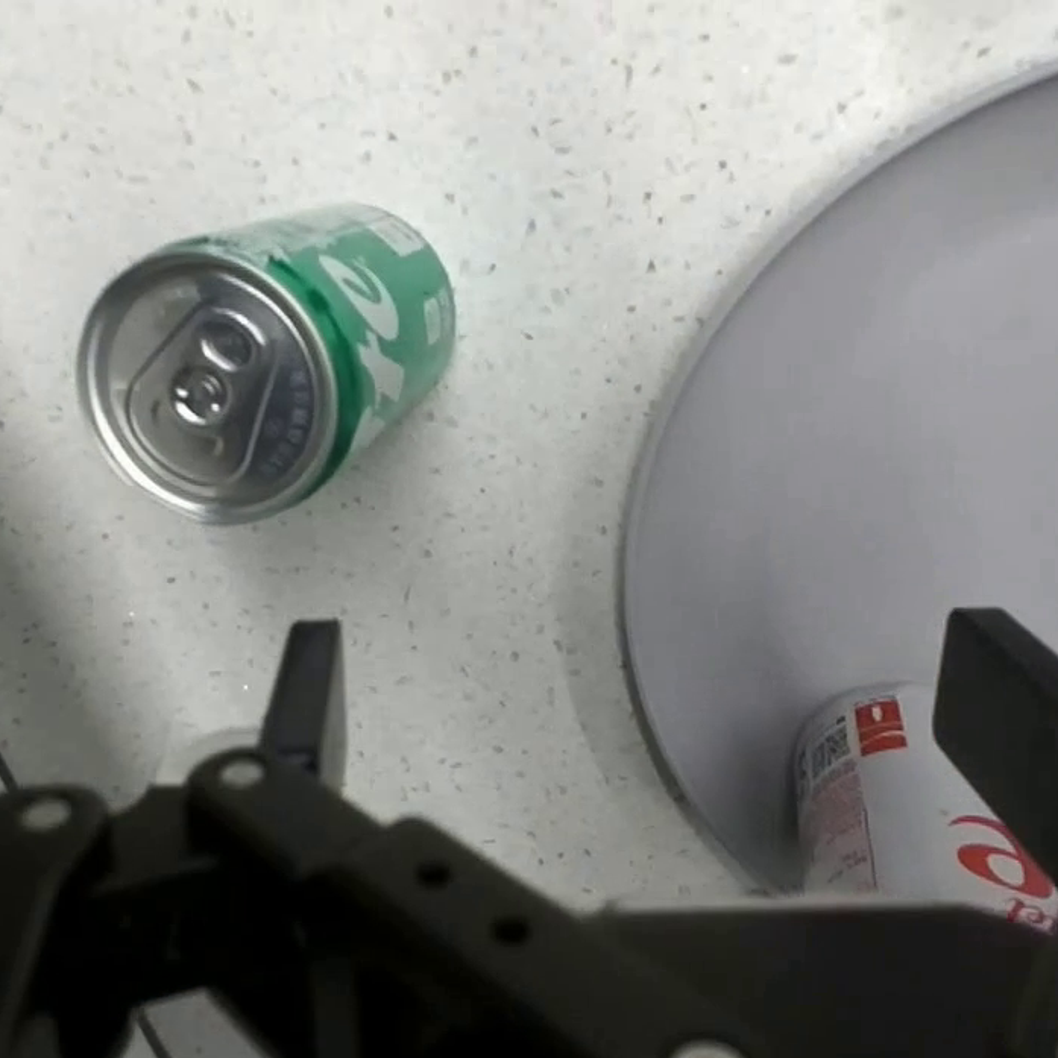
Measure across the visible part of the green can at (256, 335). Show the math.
Physical size ≈ 5.2 cm
Endpoints: (181, 242), (356, 457)
Size in the image = sqrt((356 - 181)^2 + (457 - 242)^2) = 277 px
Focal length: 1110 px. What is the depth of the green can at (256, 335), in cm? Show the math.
Distance from the camera = focal length * physical size / size in the image = 1110 * 5.2 / 277 = 20.8 cm
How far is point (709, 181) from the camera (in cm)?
27.6
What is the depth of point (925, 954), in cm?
8.8
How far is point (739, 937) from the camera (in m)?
0.09
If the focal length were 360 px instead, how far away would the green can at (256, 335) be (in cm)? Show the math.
Distance from the camera = focal length * physical size / size in the image = 360 * 5.2 / 277 = 6.8 cm
